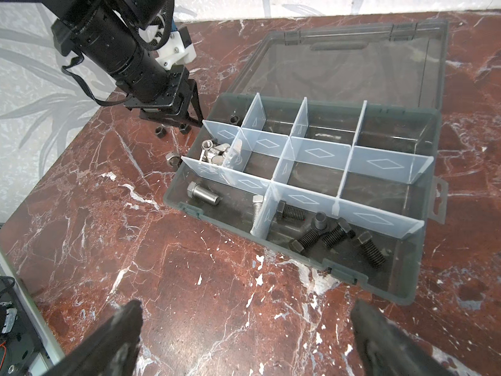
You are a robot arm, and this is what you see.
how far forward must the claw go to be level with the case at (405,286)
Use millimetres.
The case at (405,286) is 69 millimetres ahead.
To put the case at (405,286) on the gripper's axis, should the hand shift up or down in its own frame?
Move the gripper down.
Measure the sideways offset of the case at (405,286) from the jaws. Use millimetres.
145 millimetres to the right, more or less.
